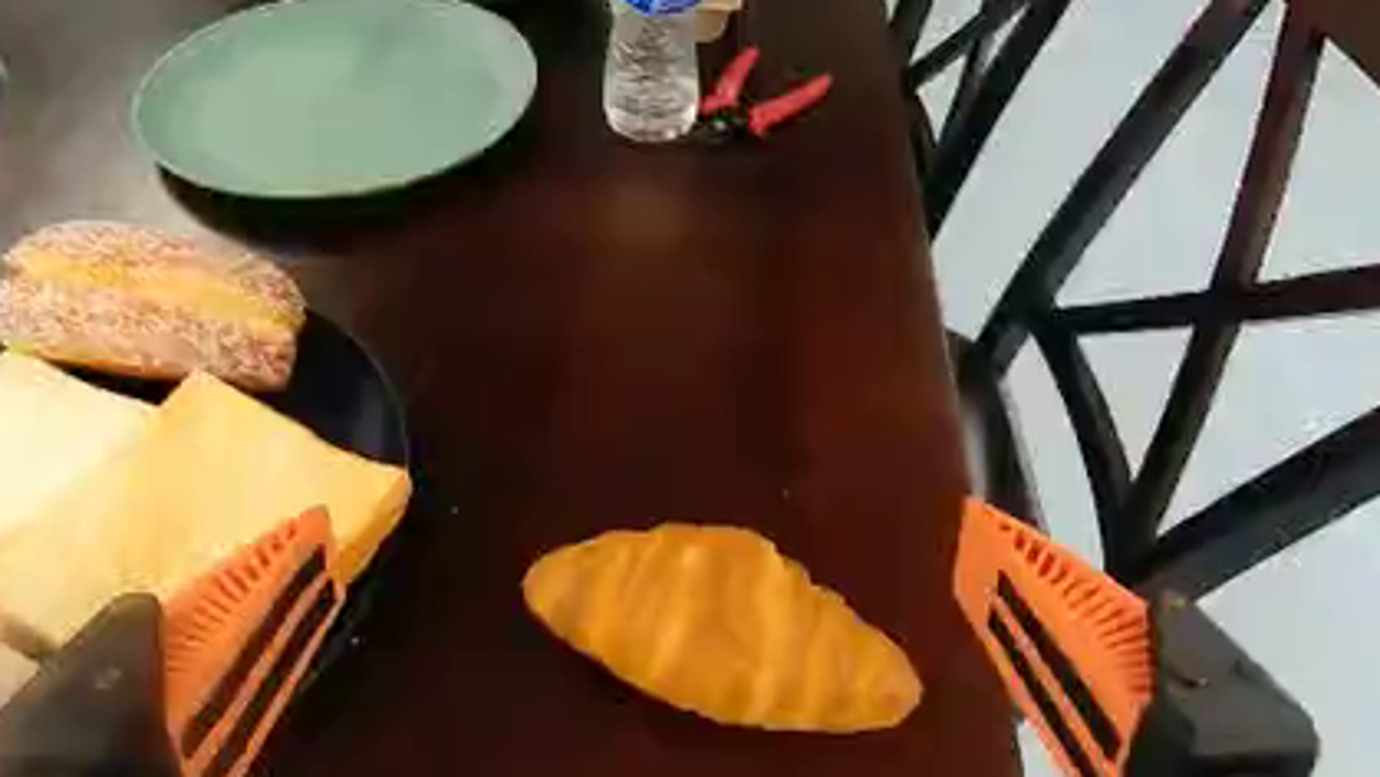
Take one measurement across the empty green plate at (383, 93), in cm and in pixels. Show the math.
Actual size ≈ 25.1 cm
Opposite edges: (133, 93), (531, 93)
Apparent size = 531 - 133 = 398 px
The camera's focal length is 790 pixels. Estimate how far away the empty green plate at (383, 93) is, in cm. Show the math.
Depth = focal length * actual size / apparent size = 790 * 25.1 / 398 = 49.8 cm
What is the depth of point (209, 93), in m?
0.523
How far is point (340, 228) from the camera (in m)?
0.448
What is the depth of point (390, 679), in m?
0.286
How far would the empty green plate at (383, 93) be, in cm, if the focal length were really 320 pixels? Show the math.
Depth = focal length * actual size / apparent size = 320 * 25.1 / 398 = 20.2 cm
